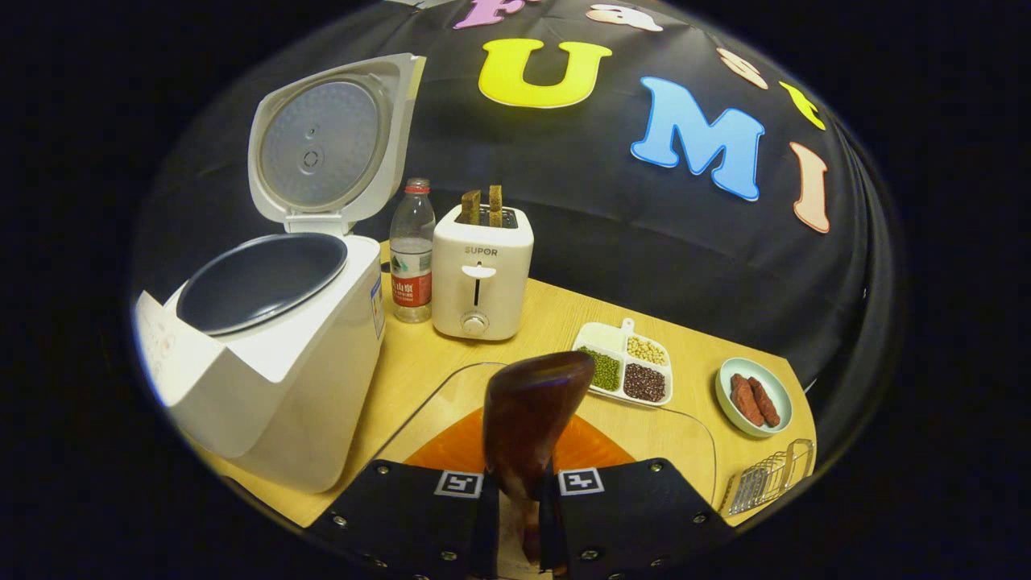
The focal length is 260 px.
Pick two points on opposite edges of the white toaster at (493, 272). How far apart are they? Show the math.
Physical size ~ 11.7 cm
Endpoints: (432, 266), (527, 276)
Size in the image = sqrt((527 - 432)**2 + (276 - 266)**2) = 96 px
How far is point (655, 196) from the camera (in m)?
0.484
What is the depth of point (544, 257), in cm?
61.9
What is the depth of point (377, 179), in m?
0.209
